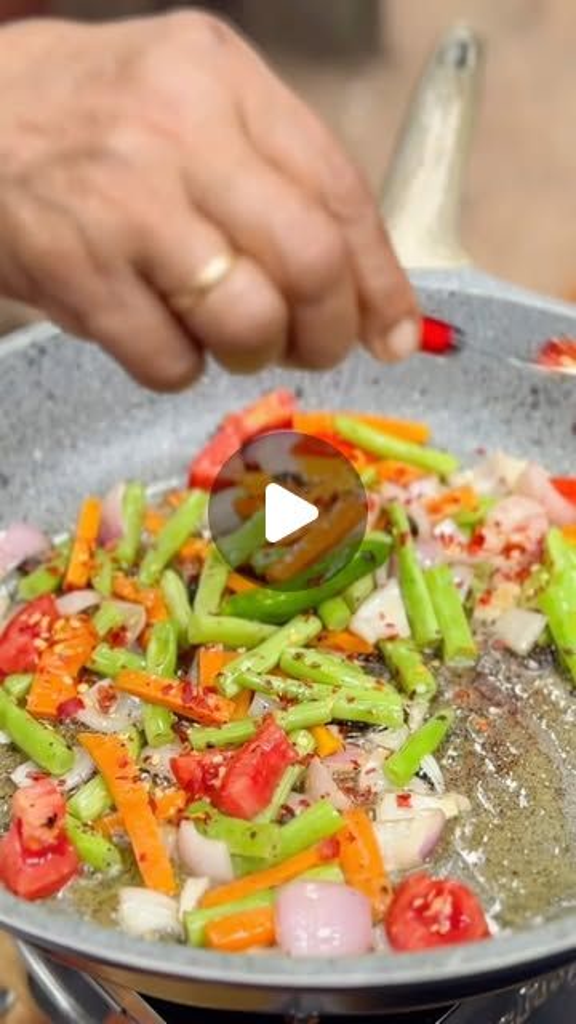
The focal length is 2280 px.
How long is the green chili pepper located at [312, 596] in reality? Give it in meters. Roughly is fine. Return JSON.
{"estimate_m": 0.06}
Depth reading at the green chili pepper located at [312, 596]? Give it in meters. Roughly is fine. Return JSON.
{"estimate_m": 0.79}
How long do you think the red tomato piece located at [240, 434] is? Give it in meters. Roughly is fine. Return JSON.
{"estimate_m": 0.05}
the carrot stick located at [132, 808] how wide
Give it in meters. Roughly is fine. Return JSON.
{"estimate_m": 0.01}
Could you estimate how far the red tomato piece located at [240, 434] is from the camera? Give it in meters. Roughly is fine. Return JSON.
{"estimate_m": 0.87}
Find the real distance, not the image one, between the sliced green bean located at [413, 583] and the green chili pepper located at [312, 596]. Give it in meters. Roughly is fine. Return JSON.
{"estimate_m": 0.04}
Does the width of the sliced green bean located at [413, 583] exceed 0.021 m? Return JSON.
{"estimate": false}
